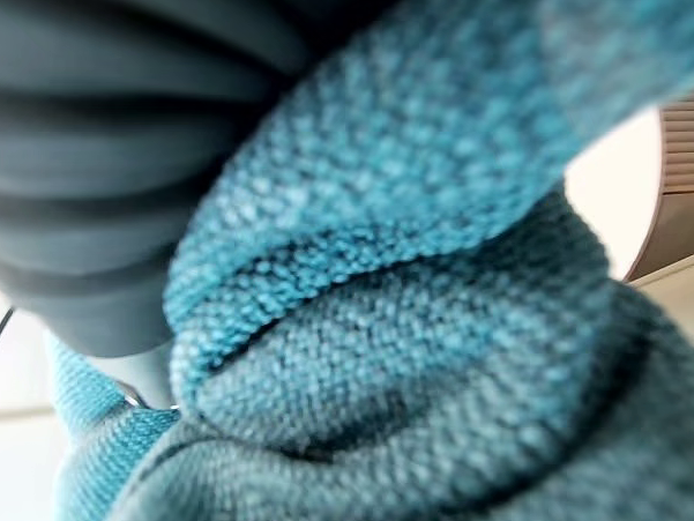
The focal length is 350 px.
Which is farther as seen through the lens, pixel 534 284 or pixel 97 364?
pixel 97 364

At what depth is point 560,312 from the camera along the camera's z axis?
1.76 inches

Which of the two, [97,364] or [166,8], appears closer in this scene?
[166,8]

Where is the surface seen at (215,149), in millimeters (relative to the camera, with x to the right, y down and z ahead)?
(-17, -14, 46)

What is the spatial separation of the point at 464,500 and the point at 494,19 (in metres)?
0.054

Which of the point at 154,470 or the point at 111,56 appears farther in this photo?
the point at 154,470

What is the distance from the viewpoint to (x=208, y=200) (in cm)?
4.9

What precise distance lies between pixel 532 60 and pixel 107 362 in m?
0.091

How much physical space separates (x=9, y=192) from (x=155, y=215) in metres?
0.016

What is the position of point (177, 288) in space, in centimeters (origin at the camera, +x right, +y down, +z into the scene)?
(-2.7, 0.4, 5.4)

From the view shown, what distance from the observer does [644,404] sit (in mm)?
40

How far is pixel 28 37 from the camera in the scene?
0.031 m

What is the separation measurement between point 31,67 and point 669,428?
0.074 meters

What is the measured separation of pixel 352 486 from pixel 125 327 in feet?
0.156

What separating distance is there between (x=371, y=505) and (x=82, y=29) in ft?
0.210

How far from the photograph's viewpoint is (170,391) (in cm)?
7.9

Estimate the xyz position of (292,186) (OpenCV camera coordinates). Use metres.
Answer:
(-0.007, -0.009, 0.043)

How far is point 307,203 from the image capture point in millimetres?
44

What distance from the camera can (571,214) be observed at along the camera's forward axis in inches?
2.07

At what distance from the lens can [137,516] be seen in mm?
66

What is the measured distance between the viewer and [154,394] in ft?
0.261
